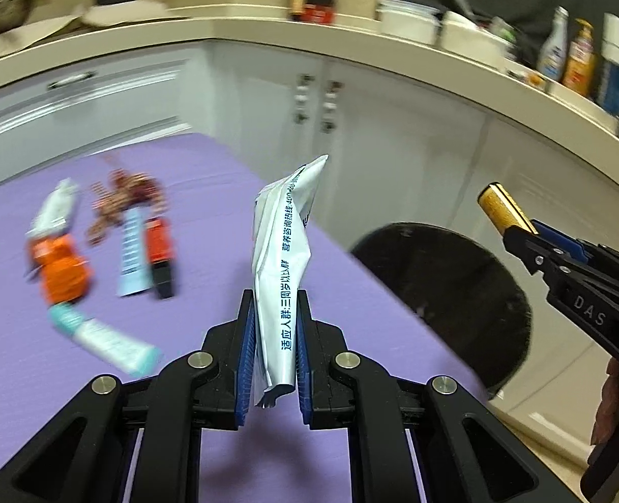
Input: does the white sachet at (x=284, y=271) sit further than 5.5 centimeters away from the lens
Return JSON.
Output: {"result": true}
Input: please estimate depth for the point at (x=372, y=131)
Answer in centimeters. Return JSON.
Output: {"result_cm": 59.1}
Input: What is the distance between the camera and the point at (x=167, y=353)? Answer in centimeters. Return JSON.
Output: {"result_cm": 18.4}
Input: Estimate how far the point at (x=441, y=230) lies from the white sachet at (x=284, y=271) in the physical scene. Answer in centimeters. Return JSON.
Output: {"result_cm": 39.7}
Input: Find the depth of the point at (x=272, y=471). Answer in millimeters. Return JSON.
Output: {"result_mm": 142}
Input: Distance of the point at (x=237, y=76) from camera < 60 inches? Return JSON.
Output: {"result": true}
